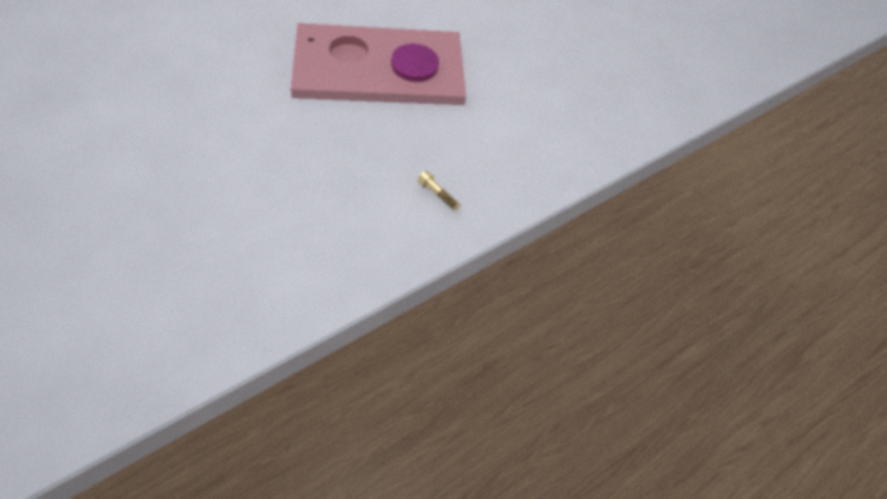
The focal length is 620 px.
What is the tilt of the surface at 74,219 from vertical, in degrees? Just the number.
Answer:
90
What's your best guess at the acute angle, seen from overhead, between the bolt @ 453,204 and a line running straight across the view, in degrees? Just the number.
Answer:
46
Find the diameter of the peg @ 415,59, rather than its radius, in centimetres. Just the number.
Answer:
4.2
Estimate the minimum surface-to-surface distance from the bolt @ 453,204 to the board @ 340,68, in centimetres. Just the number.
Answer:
8.1
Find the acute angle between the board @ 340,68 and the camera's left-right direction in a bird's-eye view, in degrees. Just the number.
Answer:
3
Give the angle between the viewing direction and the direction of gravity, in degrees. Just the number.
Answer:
33
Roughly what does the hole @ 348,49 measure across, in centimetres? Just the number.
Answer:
3.5
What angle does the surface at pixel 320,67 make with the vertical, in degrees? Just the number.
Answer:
90
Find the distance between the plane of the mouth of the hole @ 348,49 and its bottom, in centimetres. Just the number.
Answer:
0.9
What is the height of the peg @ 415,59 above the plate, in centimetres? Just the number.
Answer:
0.7
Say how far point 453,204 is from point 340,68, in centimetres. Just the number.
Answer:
16.8
